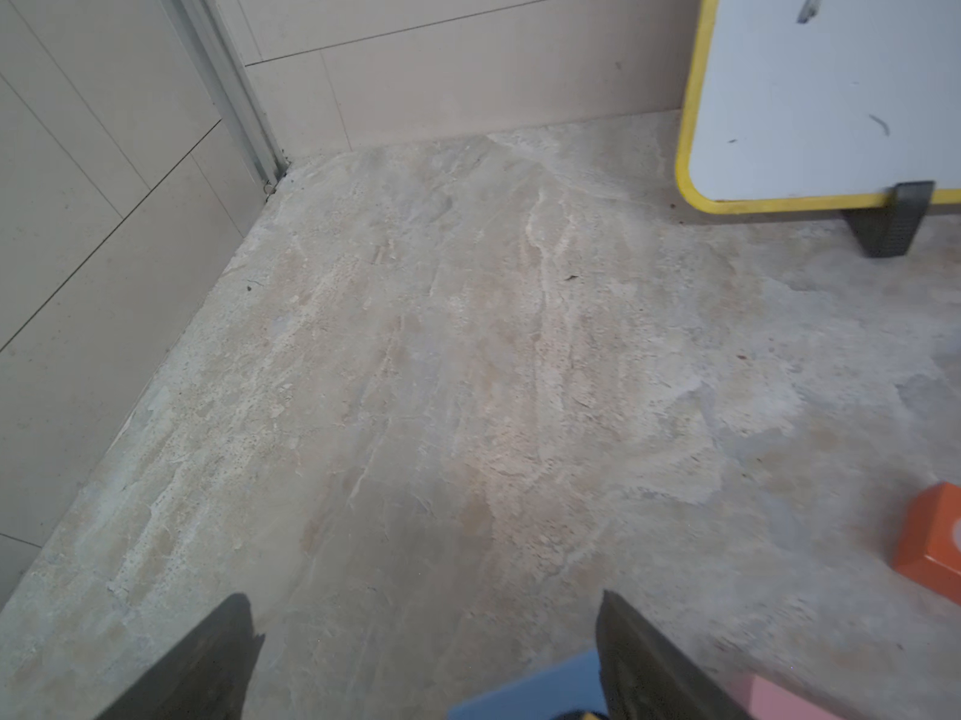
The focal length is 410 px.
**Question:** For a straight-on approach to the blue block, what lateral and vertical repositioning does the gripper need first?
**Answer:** right 1.4 inches, down 1.3 inches

